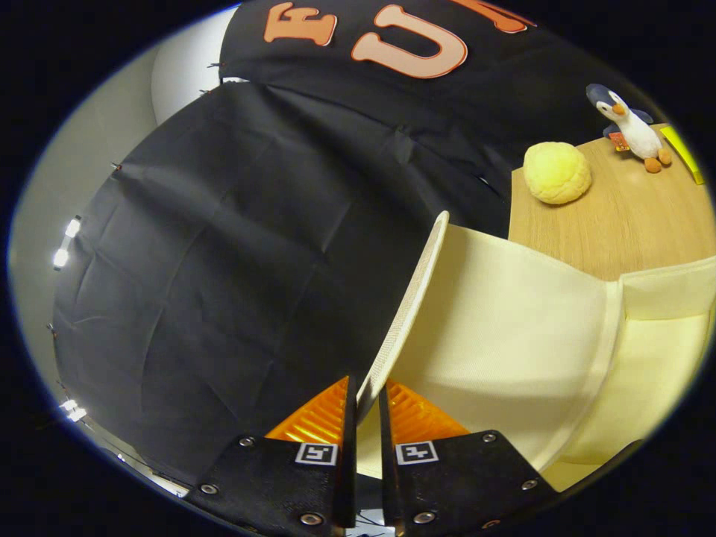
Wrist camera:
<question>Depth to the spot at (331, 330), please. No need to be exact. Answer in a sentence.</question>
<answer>The distance between the lens and the spot at (331, 330) is 700 mm.</answer>
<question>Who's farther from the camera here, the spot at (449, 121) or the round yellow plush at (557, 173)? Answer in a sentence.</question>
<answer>Of the spot at (449, 121) and the round yellow plush at (557, 173), the one with the larger depth is the spot at (449, 121).</answer>
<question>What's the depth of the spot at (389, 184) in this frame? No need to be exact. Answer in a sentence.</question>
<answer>The z-distance from the camera to the spot at (389, 184) is 809 mm.</answer>
